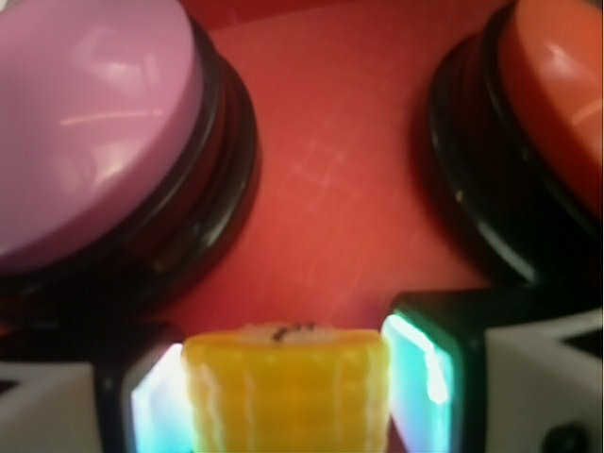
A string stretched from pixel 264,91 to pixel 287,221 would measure 4 centimeters.
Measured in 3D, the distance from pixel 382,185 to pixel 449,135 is 2 centimeters.
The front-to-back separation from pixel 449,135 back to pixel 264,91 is 2 centimeters.
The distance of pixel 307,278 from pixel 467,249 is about 4 centimeters.
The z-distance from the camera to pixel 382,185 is 8 centimeters.
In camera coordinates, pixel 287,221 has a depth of 8 centimeters.
